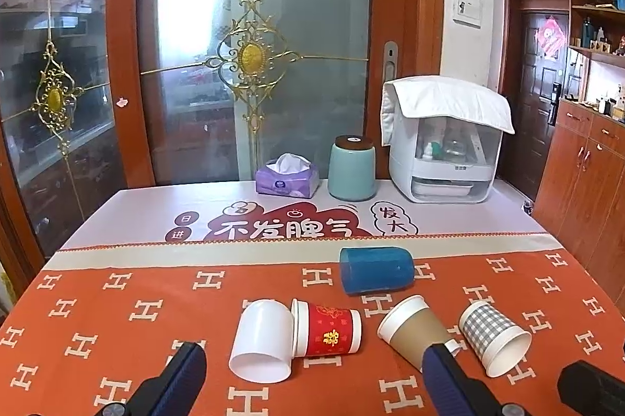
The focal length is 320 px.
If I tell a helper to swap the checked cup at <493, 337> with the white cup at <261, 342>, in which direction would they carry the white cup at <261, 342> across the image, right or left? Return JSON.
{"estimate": "right"}
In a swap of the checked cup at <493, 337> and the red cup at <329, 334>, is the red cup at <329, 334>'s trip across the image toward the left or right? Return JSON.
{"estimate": "right"}
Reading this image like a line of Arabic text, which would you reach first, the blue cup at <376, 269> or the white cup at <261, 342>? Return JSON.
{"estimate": "the blue cup"}
